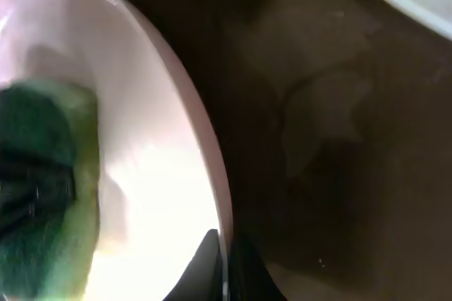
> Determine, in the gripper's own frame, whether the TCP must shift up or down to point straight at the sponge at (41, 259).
down
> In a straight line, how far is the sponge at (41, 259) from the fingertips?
roughly 82 mm
